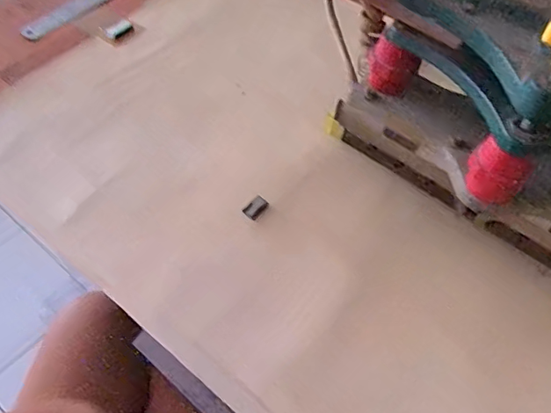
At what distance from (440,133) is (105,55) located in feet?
1.182

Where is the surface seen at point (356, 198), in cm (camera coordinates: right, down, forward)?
(7.1, -0.7, 44.6)

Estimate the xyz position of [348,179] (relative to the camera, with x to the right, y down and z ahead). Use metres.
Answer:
(0.066, -0.024, 0.458)

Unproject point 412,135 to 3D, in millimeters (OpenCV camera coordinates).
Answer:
(108, -56, 403)

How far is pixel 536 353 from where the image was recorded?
374mm

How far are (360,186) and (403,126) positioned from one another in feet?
0.233

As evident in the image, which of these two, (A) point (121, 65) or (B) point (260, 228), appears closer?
(B) point (260, 228)

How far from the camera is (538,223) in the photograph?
364 mm

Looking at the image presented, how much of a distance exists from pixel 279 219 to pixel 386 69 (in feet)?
0.493

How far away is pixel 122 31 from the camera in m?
0.579

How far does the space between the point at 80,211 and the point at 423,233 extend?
29.0 centimetres

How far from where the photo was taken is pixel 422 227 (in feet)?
1.382

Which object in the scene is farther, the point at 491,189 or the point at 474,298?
the point at 474,298

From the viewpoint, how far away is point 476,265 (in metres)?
0.406

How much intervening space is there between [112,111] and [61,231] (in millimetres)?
165

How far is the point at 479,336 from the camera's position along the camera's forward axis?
384 mm

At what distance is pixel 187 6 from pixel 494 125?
424mm

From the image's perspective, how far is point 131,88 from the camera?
537 mm

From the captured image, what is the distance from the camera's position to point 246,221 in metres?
0.430

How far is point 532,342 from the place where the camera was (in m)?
0.379

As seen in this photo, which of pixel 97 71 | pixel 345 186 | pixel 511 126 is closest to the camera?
pixel 511 126

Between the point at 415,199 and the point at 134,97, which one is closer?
the point at 415,199

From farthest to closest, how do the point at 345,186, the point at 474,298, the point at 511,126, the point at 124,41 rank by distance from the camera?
the point at 124,41
the point at 345,186
the point at 474,298
the point at 511,126
